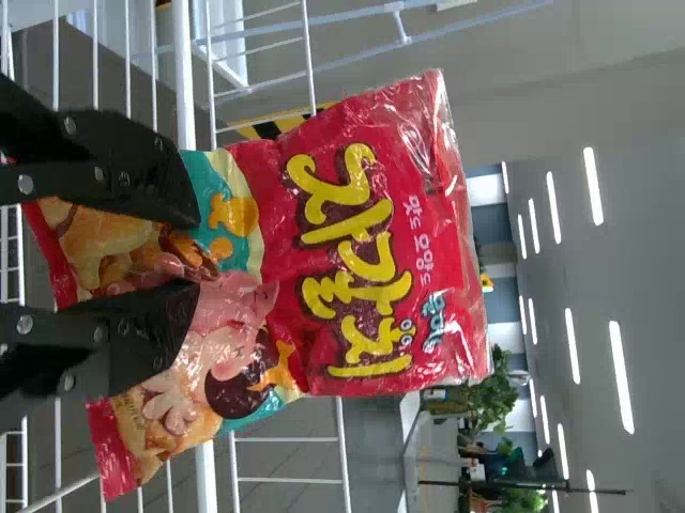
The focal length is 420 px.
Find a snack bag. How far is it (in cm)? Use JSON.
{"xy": [329, 253], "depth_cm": 19.9}
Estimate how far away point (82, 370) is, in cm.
12.1
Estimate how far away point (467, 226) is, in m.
0.224
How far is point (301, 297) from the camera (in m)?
0.205
